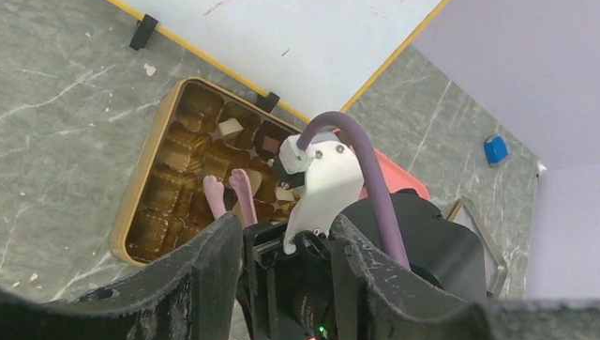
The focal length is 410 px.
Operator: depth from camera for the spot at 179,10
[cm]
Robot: approx. 40.1 centimetres
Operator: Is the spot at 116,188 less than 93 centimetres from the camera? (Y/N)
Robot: Y
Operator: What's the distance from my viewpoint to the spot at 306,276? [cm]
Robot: approx. 26.7 centimetres
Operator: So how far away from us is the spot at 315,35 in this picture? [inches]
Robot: approx. 16.8 inches
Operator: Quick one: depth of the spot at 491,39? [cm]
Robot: approx. 62.3 centimetres
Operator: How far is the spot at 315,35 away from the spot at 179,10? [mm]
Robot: approx. 139 millimetres
